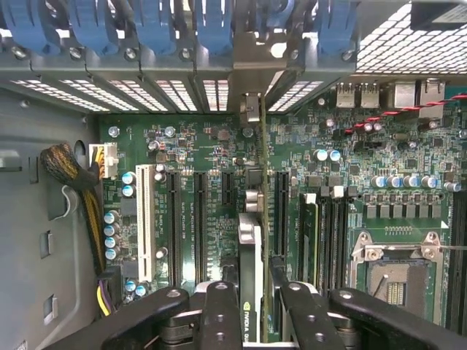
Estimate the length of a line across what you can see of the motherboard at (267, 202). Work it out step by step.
Real size ~ 27.5 cm
Edges: (103, 193), (451, 214)
Size in the image = sqrt((451 - 103)**2 + (214 - 193)**2) = 349 px
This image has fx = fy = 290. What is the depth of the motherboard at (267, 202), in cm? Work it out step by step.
Distance = focal length * real size / size in the image = 290 * 27.5 / 349 = 22.9 cm
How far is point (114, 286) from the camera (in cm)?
20.8
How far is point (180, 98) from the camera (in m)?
0.16
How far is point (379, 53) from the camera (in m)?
0.15
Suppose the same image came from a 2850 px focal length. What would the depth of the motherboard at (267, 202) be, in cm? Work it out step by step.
Distance = focal length * real size / size in the image = 2850 * 27.5 / 349 = 224.6 cm
